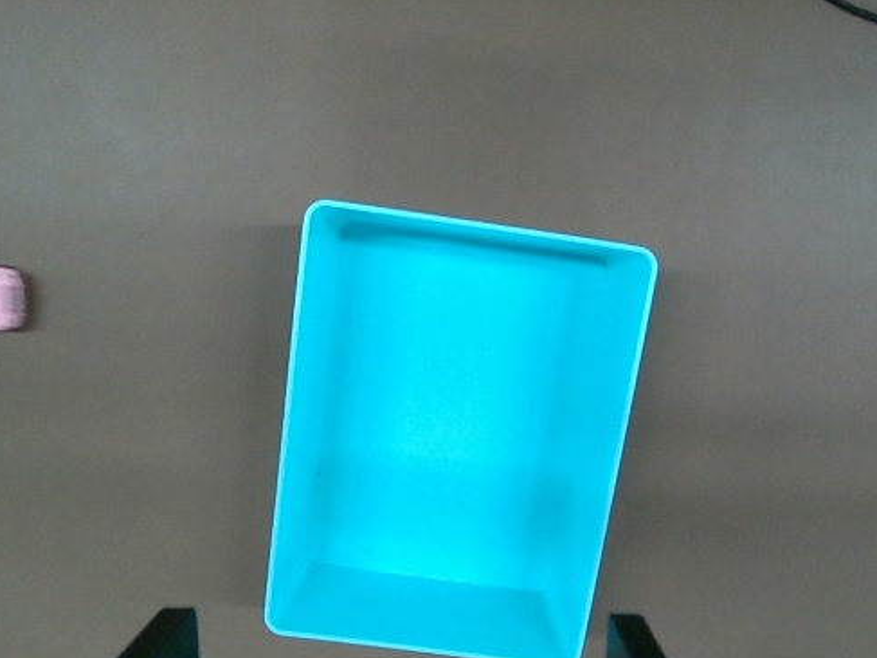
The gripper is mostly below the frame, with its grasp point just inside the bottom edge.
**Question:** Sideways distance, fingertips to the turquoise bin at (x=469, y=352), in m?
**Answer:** Relative to the jaws, the side-to-side position of the turquoise bin at (x=469, y=352) is 0.027 metres right.

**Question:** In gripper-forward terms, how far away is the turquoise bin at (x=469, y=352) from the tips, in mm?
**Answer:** The fingertips would draw level with the turquoise bin at (x=469, y=352) after a forward move of 414 millimetres.

